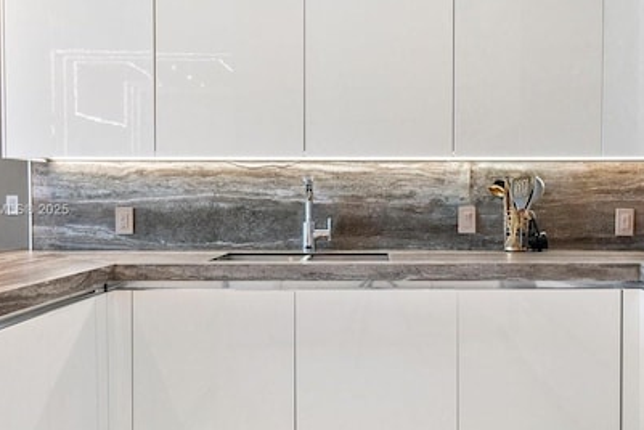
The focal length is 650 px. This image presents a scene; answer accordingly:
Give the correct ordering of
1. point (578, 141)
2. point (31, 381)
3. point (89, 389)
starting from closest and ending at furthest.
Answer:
point (31, 381) < point (89, 389) < point (578, 141)

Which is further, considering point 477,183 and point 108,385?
point 477,183

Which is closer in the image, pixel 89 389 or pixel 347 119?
pixel 89 389

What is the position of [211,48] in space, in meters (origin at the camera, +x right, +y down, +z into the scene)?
(-0.41, -0.62, 2.47)

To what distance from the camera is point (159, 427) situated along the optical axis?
217 centimetres

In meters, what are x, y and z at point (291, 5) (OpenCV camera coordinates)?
(-0.11, -0.79, 2.45)

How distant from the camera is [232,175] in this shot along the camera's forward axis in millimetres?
2776

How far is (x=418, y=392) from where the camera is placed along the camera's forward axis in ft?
6.92

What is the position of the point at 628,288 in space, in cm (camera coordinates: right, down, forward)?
(100, 24, 204)

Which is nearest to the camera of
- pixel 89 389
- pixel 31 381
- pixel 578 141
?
pixel 31 381

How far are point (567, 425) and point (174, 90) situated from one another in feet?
6.00

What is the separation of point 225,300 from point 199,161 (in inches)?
32.6

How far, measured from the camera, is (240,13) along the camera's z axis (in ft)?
8.07

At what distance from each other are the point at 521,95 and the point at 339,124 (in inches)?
27.2

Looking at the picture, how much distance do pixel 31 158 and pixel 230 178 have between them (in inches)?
29.7

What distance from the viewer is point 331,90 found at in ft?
8.01

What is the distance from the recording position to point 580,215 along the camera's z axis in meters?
2.64

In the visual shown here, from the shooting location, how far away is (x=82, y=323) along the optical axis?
1949 mm

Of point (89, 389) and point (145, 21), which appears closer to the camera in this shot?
point (89, 389)

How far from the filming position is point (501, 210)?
8.80ft

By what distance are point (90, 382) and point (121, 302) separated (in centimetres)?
28

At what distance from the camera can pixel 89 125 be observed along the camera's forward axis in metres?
2.53

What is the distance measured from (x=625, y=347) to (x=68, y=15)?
2.31 metres
